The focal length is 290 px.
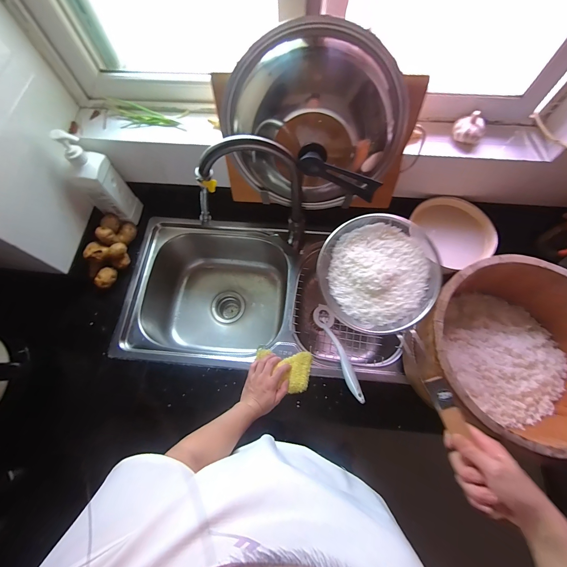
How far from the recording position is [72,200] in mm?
680

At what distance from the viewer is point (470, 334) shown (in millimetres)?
589

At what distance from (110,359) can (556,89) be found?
114.5 centimetres

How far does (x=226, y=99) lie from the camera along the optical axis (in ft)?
1.793

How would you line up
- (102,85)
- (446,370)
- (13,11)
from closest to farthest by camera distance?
(446,370), (13,11), (102,85)

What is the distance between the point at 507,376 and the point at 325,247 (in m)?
0.429

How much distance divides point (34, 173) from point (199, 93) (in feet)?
1.519

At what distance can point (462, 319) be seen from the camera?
0.608m

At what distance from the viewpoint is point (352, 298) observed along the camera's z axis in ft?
1.756

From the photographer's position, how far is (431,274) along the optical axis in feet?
1.694

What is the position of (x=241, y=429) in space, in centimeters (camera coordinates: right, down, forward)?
(-8.2, 29.0, 56.6)

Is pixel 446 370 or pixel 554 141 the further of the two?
pixel 554 141

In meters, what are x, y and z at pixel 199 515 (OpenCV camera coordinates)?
(-0.078, 0.216, 0.265)

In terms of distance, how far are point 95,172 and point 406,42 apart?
822 millimetres

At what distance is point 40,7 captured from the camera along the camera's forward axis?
53.6 cm

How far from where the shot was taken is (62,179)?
659mm

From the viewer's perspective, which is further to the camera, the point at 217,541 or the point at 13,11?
the point at 13,11

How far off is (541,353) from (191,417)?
740 millimetres

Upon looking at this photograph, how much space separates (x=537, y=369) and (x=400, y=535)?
426 mm

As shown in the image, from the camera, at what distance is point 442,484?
50.8cm

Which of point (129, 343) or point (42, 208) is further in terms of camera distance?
point (129, 343)

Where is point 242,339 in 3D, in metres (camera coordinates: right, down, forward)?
(-0.133, 0.183, 0.934)

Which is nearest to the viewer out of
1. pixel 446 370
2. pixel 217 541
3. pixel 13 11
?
pixel 217 541
